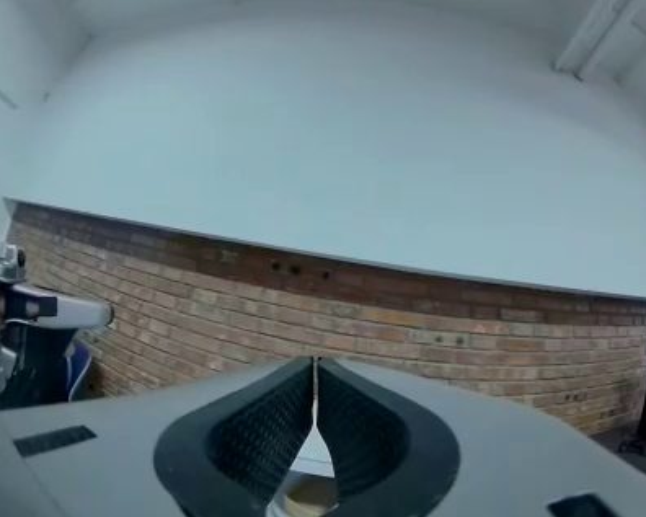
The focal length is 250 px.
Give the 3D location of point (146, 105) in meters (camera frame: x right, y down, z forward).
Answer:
(-0.961, -0.804, 1.008)

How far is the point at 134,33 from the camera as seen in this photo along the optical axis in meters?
1.217

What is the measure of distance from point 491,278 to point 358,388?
90.0 cm

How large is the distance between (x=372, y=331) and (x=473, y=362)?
0.421m

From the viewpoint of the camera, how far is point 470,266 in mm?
785

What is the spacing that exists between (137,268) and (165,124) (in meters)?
0.696

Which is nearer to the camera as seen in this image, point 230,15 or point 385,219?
point 385,219

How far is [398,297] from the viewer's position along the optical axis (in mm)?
907

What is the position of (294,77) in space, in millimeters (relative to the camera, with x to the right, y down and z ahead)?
(-136, -848, 978)

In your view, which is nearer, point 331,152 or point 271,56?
point 331,152

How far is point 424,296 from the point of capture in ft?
2.961

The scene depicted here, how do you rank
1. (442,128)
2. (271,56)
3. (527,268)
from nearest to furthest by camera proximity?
(527,268) < (442,128) < (271,56)

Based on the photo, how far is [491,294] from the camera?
2.909 feet

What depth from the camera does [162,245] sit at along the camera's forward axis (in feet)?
3.280

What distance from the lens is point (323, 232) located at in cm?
83.1

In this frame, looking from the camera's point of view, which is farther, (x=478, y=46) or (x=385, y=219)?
(x=478, y=46)

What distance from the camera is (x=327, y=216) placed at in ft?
2.762

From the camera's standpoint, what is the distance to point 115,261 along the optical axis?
99.7 centimetres

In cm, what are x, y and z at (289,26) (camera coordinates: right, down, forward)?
(-19.6, -133.0, 106.7)

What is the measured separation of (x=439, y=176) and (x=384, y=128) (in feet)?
0.984

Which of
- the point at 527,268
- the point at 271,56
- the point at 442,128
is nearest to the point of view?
the point at 527,268

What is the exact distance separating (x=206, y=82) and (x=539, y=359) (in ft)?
6.635

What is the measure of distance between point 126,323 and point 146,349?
16.0cm
